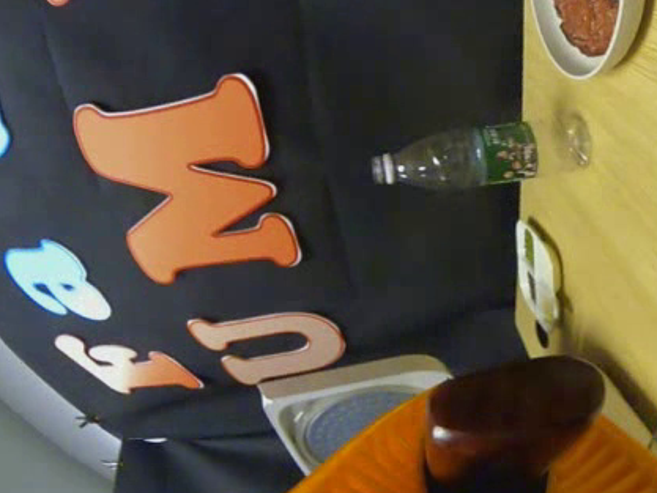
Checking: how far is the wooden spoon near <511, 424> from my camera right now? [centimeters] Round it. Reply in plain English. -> The camera sees the wooden spoon near <511, 424> at a depth of 9 cm.
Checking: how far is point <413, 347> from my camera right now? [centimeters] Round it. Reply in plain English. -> The camera sees point <413, 347> at a depth of 105 cm.
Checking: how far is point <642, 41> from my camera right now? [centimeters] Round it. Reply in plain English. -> The camera sees point <642, 41> at a depth of 31 cm.
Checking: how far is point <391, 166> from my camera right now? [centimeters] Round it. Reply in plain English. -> The camera sees point <391, 166> at a depth of 48 cm.
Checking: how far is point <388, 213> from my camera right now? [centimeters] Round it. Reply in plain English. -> The camera sees point <388, 213> at a depth of 82 cm.
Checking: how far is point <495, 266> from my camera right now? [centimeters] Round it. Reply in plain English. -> The camera sees point <495, 266> at a depth of 91 cm.
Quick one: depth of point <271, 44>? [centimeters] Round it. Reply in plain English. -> The depth of point <271, 44> is 64 cm.
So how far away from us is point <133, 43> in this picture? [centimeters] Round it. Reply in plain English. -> Point <133, 43> appears at a camera distance of 64 cm.
